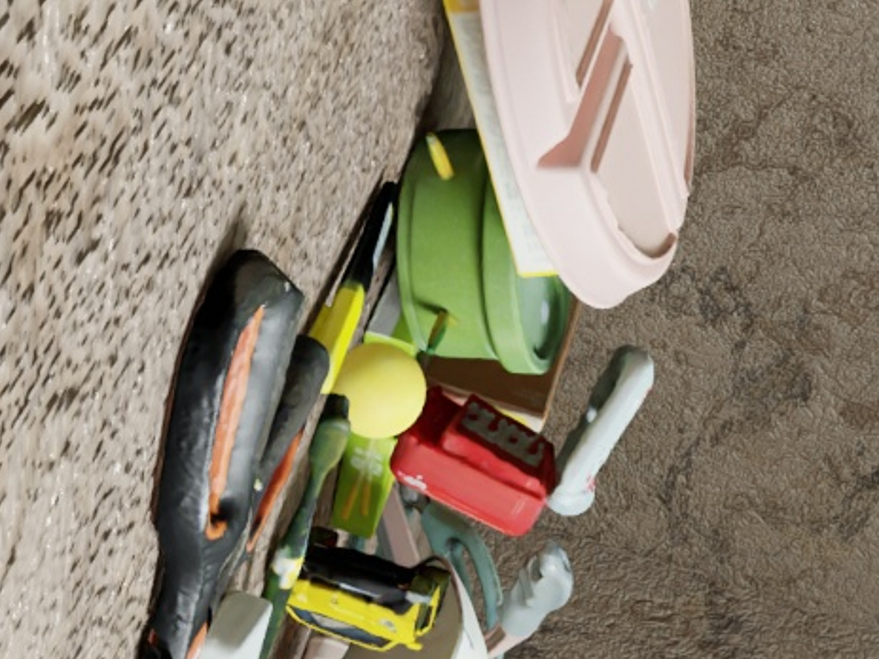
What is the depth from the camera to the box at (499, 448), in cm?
85.7
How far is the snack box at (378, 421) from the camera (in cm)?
87.9
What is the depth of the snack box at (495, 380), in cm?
101.4
